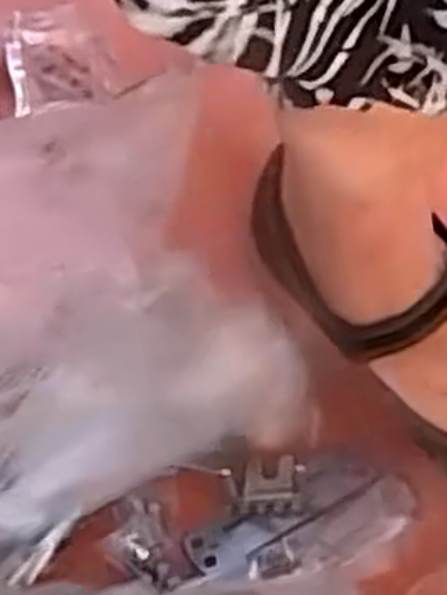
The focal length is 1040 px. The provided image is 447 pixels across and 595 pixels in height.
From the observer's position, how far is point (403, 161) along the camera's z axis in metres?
0.392

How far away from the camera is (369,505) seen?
17.92 inches

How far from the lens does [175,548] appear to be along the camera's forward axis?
0.470m

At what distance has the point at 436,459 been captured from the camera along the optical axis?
0.479 m

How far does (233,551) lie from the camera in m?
0.469

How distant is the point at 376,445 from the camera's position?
48.9cm

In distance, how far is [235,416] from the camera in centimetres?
27.9

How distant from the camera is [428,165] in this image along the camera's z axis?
1.317 feet
